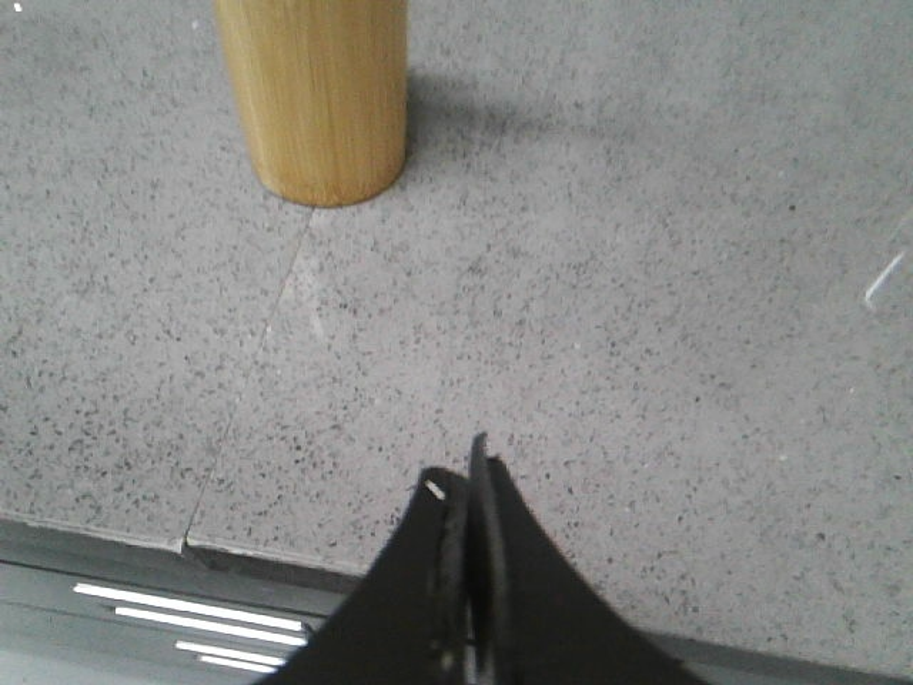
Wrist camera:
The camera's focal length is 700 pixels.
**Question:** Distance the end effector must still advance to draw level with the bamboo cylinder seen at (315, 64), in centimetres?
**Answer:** 19.8 centimetres.

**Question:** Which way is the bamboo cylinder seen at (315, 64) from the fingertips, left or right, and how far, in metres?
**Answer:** Left 0.058 metres.

